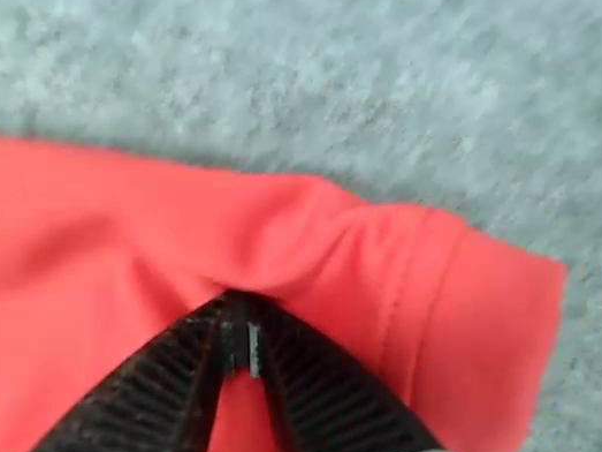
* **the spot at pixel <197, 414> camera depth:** 92 mm.
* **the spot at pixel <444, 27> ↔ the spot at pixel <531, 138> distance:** 31 mm.
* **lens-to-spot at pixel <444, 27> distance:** 111 mm.
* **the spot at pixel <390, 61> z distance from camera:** 111 mm.
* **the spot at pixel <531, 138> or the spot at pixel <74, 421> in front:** The spot at pixel <74, 421>.
